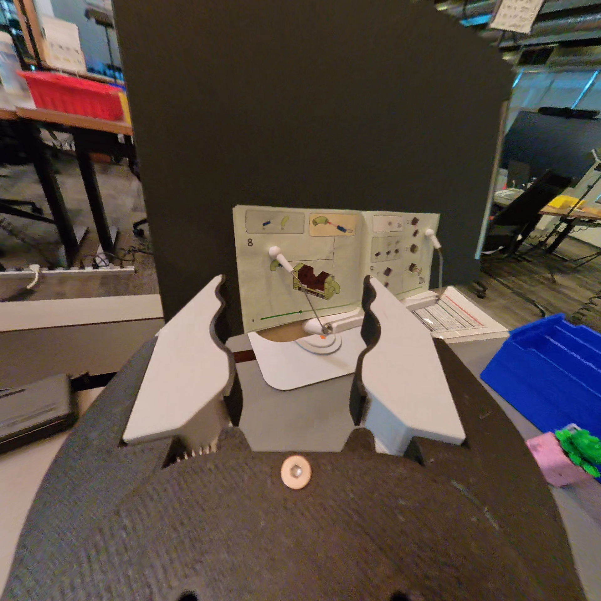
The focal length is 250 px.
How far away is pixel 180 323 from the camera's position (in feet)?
0.312

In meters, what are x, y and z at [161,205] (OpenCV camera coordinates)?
(-0.092, -0.063, 0.168)

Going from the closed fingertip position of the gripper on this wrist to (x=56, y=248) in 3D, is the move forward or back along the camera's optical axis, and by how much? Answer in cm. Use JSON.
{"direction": "forward", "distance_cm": 141.6}

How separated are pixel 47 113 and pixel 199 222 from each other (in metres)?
1.366

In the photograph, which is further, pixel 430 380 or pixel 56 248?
pixel 56 248

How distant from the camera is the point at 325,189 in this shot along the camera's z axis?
0.229 m

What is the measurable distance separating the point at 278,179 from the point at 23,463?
34.0 centimetres

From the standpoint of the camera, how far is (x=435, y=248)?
1.069ft

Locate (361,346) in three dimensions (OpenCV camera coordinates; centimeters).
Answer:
(10.7, 8.1, 44.0)

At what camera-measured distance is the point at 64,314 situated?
368mm

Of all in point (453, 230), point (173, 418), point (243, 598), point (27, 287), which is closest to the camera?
point (243, 598)

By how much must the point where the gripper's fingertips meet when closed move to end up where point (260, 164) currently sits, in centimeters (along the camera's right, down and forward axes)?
(-3.1, -9.1, 4.2)

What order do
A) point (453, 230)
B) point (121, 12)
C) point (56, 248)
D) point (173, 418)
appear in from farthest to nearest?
point (56, 248) → point (453, 230) → point (121, 12) → point (173, 418)

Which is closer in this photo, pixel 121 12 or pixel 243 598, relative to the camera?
pixel 243 598

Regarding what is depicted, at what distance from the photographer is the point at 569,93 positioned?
15.962 feet

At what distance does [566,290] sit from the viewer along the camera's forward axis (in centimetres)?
282.5

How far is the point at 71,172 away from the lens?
2.557 meters

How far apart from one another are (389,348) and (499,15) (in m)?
2.462

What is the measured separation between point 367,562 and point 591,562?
0.428 m

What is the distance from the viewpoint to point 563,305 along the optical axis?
2.473 m

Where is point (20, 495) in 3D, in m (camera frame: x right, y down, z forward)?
(-0.237, 0.165, 0.213)

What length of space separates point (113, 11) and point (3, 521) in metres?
0.363

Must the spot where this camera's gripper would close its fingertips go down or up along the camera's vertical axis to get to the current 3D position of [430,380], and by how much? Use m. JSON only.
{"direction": "down", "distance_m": 0.038}

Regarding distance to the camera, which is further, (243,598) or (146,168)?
(146,168)

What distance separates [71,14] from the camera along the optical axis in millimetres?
3202

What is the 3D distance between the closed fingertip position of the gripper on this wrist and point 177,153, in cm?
11.7

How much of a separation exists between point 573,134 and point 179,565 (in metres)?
6.787
